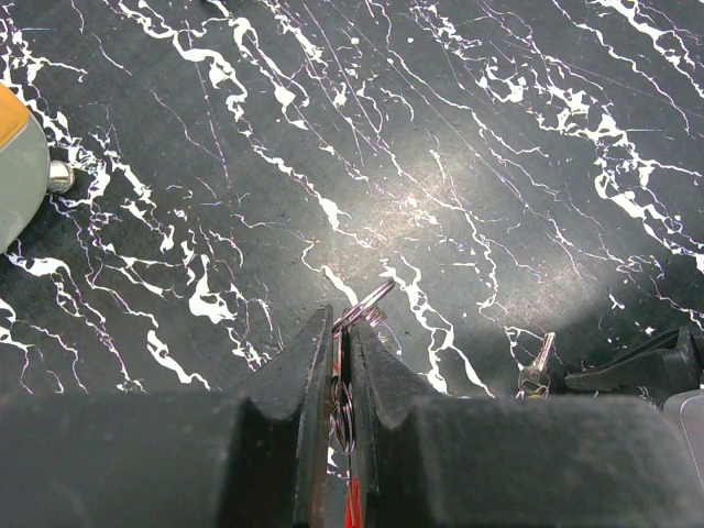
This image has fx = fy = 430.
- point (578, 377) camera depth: 12 in.
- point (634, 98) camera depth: 15 in.
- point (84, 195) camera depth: 14 in.
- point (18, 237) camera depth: 14 in.
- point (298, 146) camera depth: 14 in.
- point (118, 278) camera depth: 14 in.
